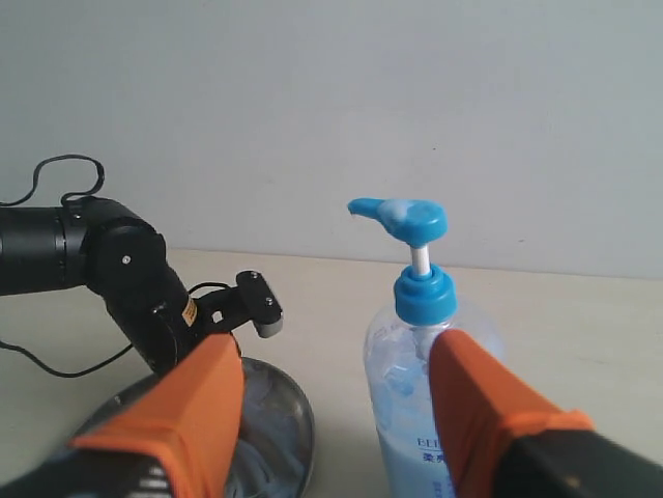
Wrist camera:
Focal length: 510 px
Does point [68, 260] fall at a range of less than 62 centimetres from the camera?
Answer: yes
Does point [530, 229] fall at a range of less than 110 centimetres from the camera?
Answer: yes
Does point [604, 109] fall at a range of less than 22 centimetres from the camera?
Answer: no
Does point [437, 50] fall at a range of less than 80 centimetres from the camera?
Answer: yes
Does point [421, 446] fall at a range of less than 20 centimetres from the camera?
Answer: no
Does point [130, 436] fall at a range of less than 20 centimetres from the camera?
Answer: yes
